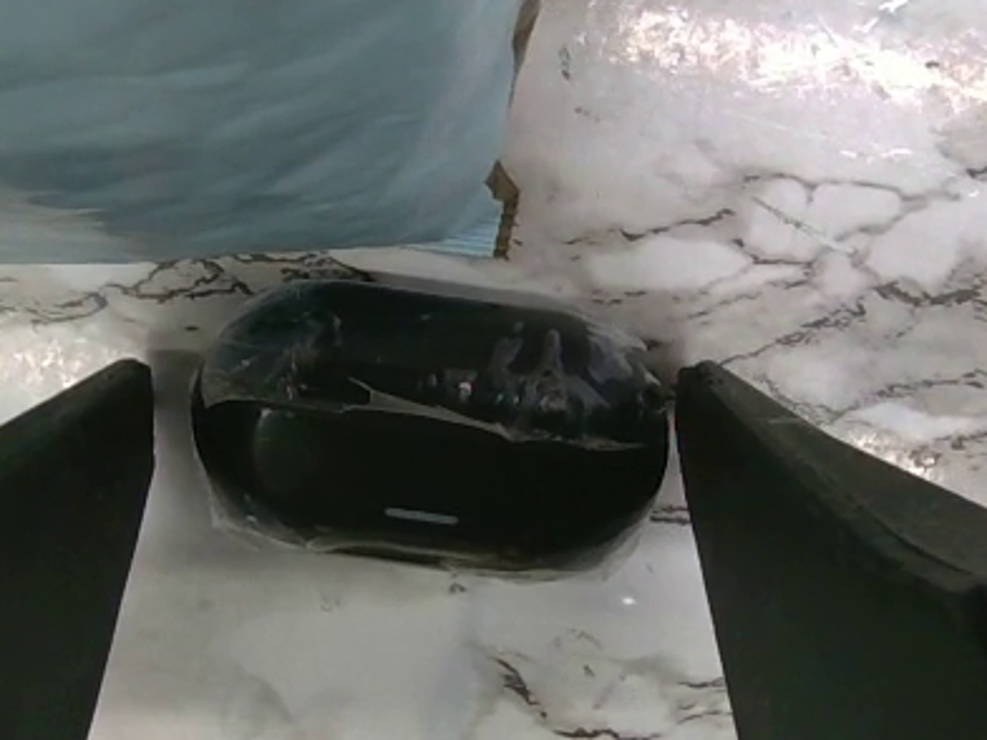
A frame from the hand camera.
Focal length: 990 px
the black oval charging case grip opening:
0.037 m
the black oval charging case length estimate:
0.065 m
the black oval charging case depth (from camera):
0.130 m
